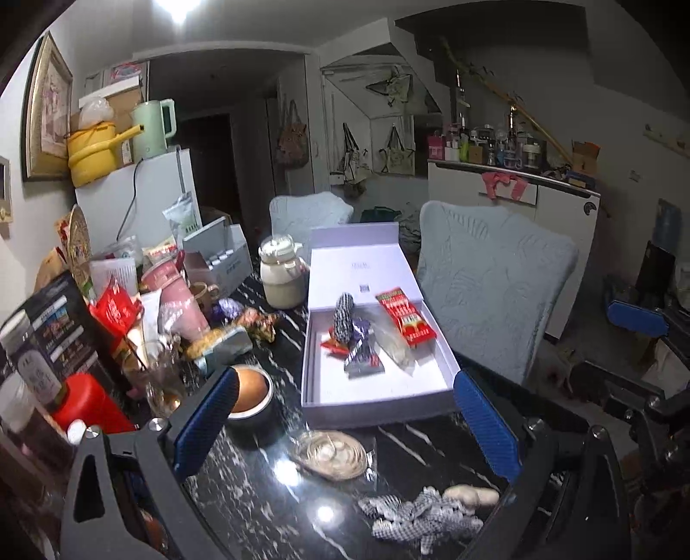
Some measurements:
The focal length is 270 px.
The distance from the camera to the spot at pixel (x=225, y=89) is 2.12 metres.
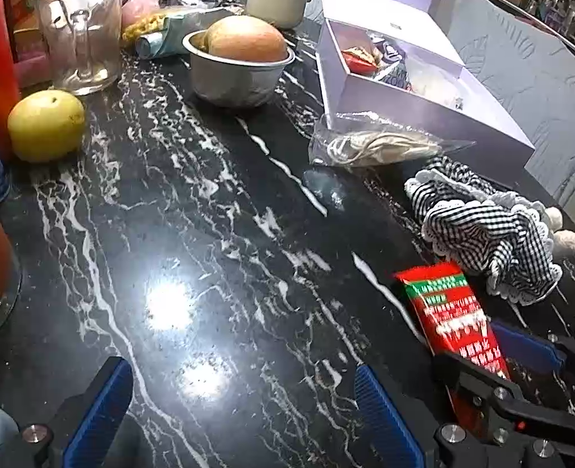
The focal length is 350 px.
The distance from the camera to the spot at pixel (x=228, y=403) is 0.14 metres.
